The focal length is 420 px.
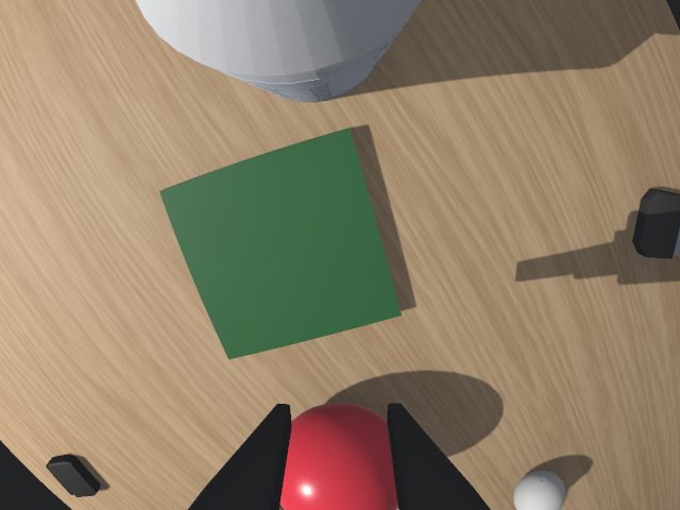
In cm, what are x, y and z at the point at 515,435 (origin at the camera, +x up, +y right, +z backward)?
(-10.9, 10.5, -22.0)

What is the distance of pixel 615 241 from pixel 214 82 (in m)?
0.21

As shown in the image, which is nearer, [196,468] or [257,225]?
[257,225]

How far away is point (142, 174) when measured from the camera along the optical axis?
172mm

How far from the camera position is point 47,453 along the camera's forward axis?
0.753 feet

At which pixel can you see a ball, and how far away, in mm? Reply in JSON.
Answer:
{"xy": [339, 460], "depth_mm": 155}

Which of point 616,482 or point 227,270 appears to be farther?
point 616,482

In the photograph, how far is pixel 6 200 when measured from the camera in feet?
0.57

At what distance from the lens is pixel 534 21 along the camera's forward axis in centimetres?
15.0

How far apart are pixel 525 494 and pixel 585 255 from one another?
0.15 metres

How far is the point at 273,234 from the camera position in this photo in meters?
0.17

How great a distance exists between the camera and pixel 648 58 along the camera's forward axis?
152 millimetres

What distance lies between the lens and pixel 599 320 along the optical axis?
196mm

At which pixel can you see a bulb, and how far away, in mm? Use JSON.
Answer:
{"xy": [540, 492], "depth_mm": 206}

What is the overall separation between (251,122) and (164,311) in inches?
3.94

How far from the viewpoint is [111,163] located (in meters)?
0.17

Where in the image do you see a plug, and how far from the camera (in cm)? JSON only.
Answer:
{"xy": [661, 224], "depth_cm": 16.9}

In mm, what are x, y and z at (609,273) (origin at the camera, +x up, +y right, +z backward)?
(-10, 141, -188)

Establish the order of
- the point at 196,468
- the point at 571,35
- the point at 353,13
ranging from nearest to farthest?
the point at 353,13, the point at 571,35, the point at 196,468

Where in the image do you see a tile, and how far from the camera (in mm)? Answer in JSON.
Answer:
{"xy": [284, 245], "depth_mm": 175}

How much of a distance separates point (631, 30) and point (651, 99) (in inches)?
1.44
